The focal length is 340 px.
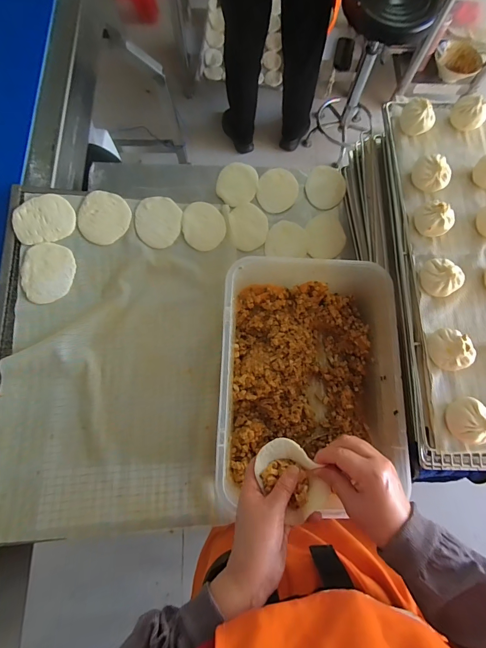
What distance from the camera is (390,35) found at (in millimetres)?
1056

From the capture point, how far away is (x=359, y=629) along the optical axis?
0.256 m

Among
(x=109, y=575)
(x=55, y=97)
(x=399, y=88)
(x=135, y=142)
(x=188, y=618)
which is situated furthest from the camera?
(x=399, y=88)

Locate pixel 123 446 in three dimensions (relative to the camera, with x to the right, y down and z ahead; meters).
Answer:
(-0.198, 0.206, 0.578)

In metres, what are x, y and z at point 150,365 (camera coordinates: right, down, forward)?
(-0.163, 0.073, 0.611)

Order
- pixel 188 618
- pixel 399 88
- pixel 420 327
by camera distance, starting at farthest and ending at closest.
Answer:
pixel 399 88 → pixel 420 327 → pixel 188 618

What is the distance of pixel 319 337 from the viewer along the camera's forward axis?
64.9 centimetres

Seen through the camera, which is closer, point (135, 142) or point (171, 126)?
point (171, 126)

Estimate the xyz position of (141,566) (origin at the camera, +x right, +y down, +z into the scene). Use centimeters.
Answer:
(-38.3, 92.5, 131.3)

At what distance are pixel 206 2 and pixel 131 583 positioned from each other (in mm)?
2561

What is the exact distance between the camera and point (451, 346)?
44.6cm

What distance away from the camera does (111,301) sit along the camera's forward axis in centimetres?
62.2

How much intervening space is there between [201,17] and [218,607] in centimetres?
224.6

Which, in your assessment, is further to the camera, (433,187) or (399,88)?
(399,88)

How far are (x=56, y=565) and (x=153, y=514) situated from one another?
87.2cm

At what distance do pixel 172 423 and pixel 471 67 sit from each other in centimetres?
207.9

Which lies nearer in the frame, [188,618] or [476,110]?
[188,618]

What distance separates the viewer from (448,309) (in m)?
0.503

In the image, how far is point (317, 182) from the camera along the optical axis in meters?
0.720

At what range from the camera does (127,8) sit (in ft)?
5.529

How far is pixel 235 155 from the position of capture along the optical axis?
5.457 ft

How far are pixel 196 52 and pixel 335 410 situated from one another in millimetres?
1956

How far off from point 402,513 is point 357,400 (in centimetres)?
27.4
